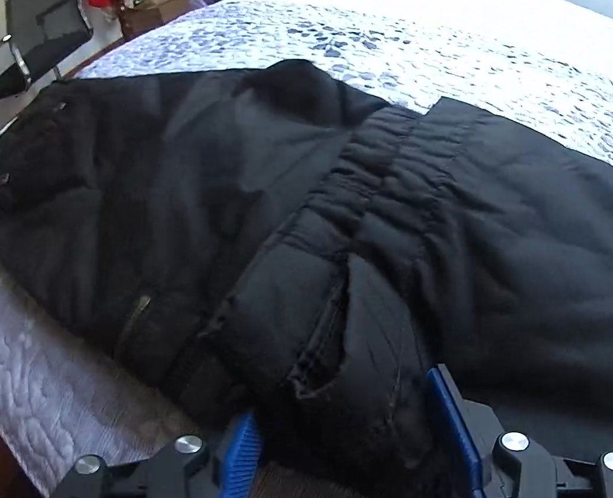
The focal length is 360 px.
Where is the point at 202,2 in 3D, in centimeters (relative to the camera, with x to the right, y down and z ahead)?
(-73.6, -163.9, 190.0)

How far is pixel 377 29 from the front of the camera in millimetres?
482

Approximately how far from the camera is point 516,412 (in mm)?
99

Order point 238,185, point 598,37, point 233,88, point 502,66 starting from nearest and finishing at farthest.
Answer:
point 238,185 → point 233,88 → point 502,66 → point 598,37

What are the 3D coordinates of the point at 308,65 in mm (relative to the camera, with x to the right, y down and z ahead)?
(-2, -142, 253)

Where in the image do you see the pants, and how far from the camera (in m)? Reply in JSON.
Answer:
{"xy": [291, 211], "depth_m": 0.156}

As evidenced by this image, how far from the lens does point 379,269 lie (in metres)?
0.127

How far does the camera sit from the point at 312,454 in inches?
4.43

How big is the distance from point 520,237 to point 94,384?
0.719ft

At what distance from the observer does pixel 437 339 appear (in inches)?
4.58

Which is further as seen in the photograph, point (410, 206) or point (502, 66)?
point (502, 66)

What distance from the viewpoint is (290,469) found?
13.3cm

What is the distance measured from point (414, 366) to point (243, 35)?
20.88 inches

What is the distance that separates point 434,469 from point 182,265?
0.134 m

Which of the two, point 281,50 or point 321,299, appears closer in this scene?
point 321,299

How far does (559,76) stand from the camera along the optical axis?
39.0 cm

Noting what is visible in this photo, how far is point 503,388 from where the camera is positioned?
0.105 metres

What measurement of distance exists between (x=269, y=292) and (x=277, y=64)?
0.213 metres
